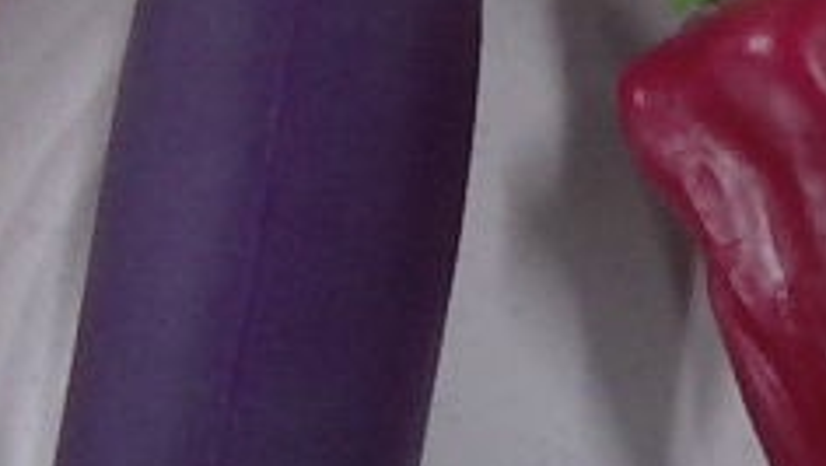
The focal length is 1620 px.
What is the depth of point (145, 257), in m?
0.164
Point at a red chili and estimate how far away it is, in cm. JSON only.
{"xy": [813, 127], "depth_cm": 16.1}
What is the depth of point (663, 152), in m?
0.166
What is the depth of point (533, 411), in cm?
20.7
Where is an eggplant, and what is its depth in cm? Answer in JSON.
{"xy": [292, 127], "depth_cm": 16.2}
